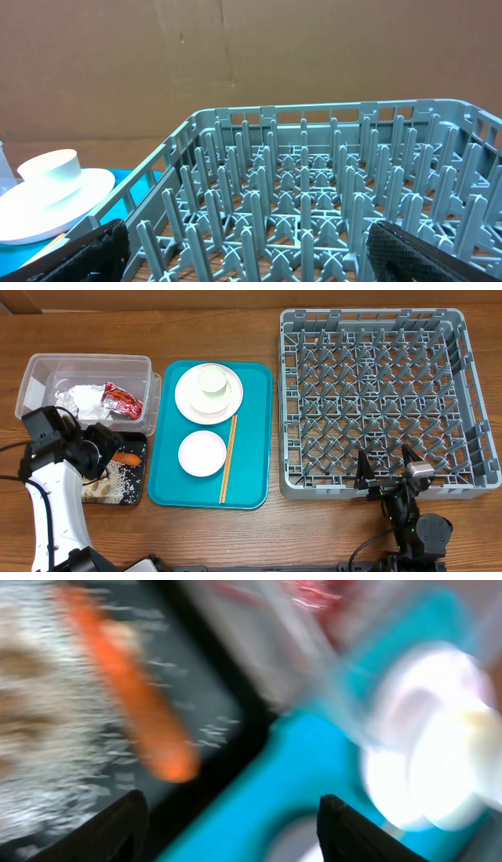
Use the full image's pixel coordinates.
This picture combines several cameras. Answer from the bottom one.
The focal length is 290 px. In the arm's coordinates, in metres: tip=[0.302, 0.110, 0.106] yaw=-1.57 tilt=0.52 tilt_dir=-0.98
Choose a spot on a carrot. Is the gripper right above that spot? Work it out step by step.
Carrot: at (126, 706)
Spot straight below the gripper: (161, 727)
Gap right in the picture ≈ -0.021 m
Gap up in the picture ≈ 0.015 m
Picture right, in the arm's axes = (cos(yaw), sin(yaw)) = (cos(-1.57), sin(-1.57)) = (0.001, -1.000)
Picture up, in the arm's axes = (-sin(yaw), cos(yaw)) = (1.000, 0.001)
Move = gap right × picture right + gap up × picture up = -0.021 × (0.001, -1.000) + 0.015 × (1.000, 0.001) = (0.015, 0.021) m
Goal = tip + move = (0.302, 0.110) + (0.015, 0.021) = (0.317, 0.131) m
Length of the move = √(0.015² + 0.021²) = 0.026 m
Lined up (within 0.02 m)? 0.026 ≥ 0.02, so no
